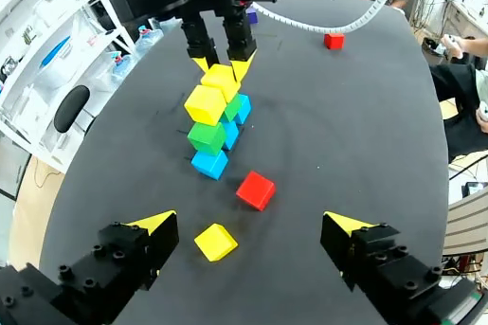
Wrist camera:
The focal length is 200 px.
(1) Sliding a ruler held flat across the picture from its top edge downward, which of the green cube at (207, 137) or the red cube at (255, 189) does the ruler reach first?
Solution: the green cube
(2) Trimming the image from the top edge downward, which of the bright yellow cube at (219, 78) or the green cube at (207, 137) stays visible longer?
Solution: the green cube
